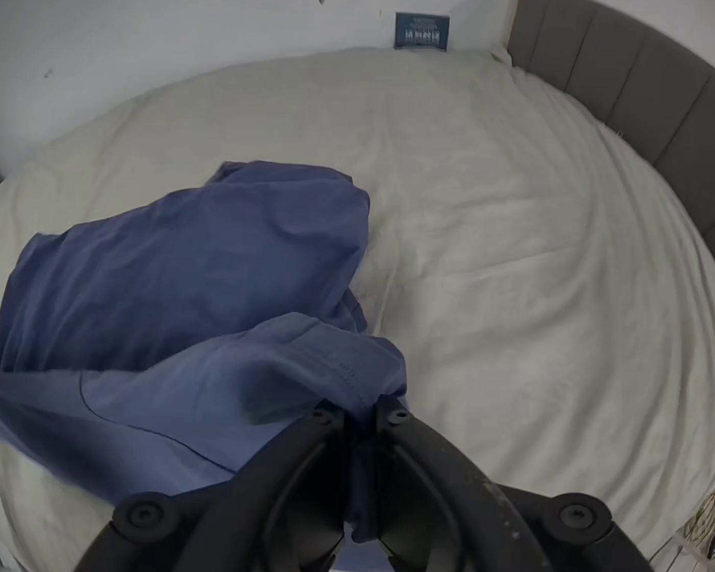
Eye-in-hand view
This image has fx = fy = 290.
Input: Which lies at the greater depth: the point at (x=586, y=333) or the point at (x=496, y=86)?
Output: the point at (x=496, y=86)
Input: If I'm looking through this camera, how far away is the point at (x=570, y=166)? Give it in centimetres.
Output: 33.6cm
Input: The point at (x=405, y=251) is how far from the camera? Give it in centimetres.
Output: 27.6cm
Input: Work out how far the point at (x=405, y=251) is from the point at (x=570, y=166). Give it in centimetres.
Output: 31.9cm
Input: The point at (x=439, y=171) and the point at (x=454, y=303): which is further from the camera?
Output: the point at (x=439, y=171)
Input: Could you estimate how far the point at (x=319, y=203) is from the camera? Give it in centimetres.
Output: 26.3cm
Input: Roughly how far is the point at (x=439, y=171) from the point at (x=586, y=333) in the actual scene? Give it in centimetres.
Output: 25.3cm
